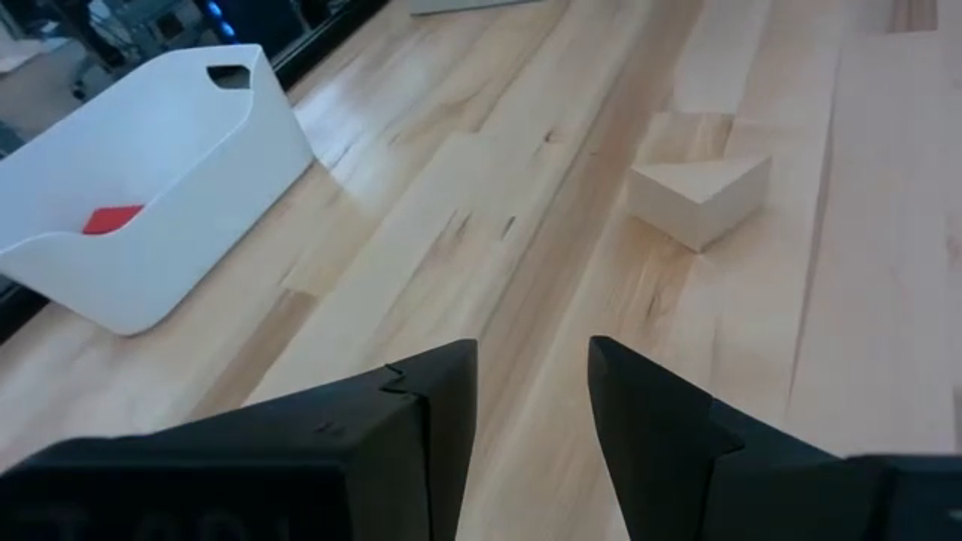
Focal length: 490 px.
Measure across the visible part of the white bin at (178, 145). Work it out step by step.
True size: about 18.3 cm
Edge pixels: (19, 282), (286, 102)
Size in pixels = sqrt((286 - 19)^2 + (282 - 102)^2) = 322 px
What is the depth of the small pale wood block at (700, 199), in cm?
21.6
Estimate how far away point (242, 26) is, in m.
2.938
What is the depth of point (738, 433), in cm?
6.3
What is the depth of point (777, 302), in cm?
19.1
